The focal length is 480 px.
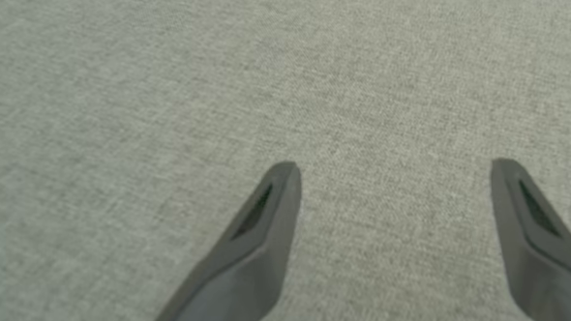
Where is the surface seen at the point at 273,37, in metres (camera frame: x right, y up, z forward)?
(-0.004, 0.047, 0.185)

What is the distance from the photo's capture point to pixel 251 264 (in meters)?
0.082

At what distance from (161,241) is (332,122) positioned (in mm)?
59

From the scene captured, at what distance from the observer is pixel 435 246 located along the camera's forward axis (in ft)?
0.381

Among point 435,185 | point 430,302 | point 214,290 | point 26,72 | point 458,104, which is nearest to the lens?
point 214,290

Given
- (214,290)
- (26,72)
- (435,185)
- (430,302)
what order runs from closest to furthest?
1. (214,290)
2. (430,302)
3. (435,185)
4. (26,72)

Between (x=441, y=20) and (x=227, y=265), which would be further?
(x=441, y=20)

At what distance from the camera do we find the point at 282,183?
99 millimetres

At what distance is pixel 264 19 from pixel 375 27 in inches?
1.74

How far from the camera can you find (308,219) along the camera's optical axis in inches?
4.94

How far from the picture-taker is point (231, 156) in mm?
143

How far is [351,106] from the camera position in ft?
0.505

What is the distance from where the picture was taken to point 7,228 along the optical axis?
0.439 feet

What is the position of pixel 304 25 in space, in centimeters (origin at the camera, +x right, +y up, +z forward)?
(0.8, 5.4, 19.0)

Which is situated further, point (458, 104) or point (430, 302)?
point (458, 104)

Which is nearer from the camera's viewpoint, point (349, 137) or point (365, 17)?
point (349, 137)

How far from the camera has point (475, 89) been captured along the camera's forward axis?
15.6 cm

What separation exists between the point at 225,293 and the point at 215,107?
90 mm

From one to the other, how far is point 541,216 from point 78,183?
0.388ft

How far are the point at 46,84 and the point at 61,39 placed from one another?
2.9 centimetres

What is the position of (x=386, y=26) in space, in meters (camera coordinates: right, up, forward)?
(0.040, 0.054, 0.187)

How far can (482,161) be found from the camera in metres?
0.133

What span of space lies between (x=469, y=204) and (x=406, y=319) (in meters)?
0.037
